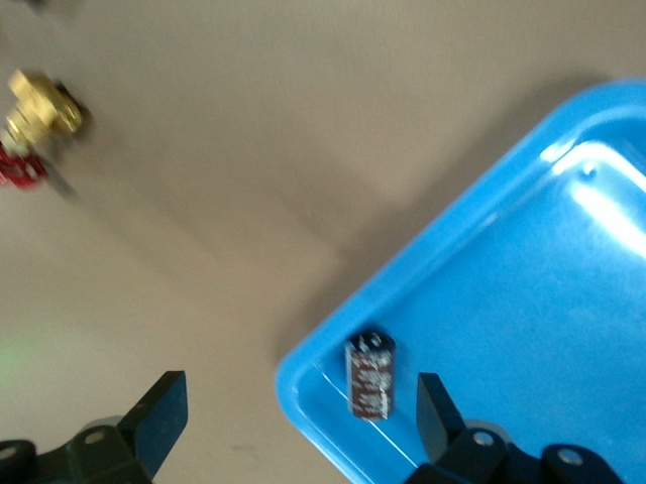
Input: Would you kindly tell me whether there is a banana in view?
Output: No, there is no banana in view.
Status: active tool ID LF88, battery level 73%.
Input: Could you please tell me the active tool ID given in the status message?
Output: The active tool ID is LF88.
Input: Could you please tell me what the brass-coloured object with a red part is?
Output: It looks like a small valve.
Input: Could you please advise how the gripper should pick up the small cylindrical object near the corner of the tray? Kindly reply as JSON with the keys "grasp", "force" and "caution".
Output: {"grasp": "close the jaws across the sides of the cylinder", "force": "gentle", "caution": "avoid bumping the raised rim of the tray"}
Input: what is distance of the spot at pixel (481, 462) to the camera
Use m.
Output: 0.095
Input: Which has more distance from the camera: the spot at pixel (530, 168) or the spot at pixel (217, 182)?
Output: spot at pixel (217, 182)
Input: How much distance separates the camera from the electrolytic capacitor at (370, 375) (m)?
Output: 0.227
